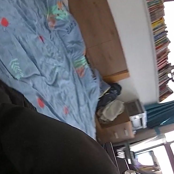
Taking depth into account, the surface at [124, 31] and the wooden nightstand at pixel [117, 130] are 1.28 meters apart.
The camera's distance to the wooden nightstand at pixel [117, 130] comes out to 1.89 meters.
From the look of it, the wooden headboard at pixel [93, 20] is 1.36 meters from the camera.
